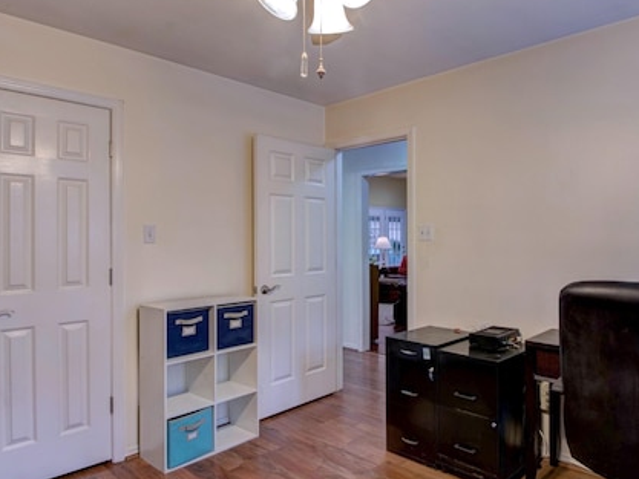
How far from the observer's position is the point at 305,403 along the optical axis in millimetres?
3576

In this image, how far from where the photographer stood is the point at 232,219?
3.33 metres

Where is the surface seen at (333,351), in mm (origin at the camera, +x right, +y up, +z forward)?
(127, -921, 3784)

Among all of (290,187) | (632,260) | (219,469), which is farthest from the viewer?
(290,187)

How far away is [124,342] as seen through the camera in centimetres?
285

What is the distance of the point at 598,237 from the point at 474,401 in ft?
3.63

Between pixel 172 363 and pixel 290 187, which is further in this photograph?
pixel 290 187

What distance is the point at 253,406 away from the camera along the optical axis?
307 cm

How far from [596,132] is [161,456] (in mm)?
2983

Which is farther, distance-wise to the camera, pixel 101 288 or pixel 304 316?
pixel 304 316

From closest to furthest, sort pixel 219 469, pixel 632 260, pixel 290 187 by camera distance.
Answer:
pixel 632 260 → pixel 219 469 → pixel 290 187

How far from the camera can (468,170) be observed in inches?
115

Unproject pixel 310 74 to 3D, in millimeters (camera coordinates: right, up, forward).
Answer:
(-50, 1138, 3198)

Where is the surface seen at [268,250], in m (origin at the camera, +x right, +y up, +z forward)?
(-0.35, -0.08, 3.36)

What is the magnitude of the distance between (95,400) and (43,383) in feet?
0.93

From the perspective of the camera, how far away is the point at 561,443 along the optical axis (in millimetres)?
2506

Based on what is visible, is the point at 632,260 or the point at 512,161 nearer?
the point at 632,260

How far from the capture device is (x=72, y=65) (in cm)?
270

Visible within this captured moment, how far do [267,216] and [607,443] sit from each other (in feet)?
8.11

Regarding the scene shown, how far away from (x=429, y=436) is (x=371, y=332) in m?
2.79

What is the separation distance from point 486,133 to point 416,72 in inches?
25.7

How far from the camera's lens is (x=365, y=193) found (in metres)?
5.13

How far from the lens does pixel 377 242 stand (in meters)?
8.80
